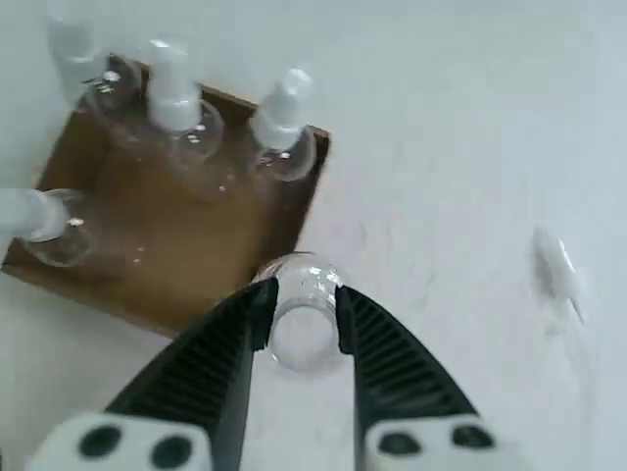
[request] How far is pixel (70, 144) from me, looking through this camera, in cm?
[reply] 29.2 cm
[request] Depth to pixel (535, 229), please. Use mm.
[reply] 346 mm
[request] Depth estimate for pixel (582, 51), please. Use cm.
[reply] 37.4 cm
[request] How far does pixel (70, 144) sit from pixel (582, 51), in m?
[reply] 0.406 m
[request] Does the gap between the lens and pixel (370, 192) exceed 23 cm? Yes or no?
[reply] yes
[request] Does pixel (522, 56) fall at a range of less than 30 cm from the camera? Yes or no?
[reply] no
